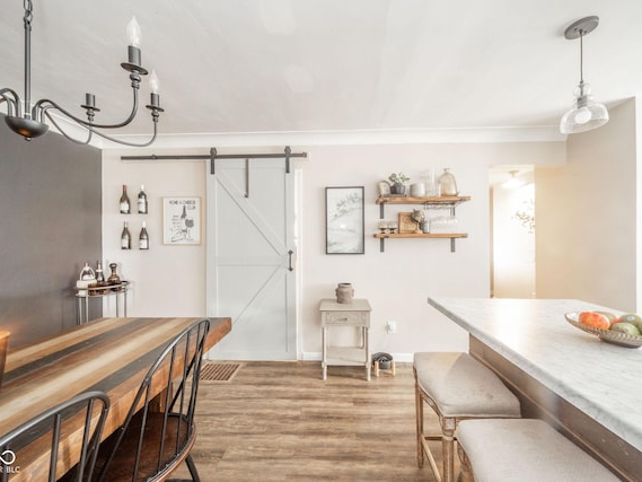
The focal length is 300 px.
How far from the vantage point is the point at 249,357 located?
3287 mm

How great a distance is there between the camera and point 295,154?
10.6ft

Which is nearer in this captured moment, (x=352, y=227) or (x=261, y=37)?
(x=261, y=37)

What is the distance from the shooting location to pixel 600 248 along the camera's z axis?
269cm

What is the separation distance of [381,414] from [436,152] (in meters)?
2.56

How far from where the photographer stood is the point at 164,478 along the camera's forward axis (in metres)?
1.08

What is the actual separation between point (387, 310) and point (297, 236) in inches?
50.0

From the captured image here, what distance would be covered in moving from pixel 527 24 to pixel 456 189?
5.33 feet

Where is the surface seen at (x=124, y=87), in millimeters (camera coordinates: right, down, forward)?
(-1465, -1151, 2300)

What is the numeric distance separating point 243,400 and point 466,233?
269cm

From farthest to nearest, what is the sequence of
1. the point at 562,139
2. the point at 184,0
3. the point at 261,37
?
the point at 562,139
the point at 261,37
the point at 184,0

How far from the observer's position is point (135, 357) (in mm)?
1322

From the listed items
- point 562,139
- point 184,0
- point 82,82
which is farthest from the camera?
point 562,139

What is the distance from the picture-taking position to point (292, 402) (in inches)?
95.8

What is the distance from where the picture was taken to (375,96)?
242 centimetres

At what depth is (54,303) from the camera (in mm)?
2925

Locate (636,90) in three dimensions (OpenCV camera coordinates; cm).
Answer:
(244, -116, 225)

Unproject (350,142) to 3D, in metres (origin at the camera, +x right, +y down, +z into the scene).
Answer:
(0.33, -1.06, 3.24)

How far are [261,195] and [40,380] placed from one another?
2.44 m

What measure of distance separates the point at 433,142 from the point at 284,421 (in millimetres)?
2951

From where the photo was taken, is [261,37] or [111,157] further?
[111,157]

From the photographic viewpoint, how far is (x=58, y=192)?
2935 mm

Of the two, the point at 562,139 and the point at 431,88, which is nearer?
the point at 431,88
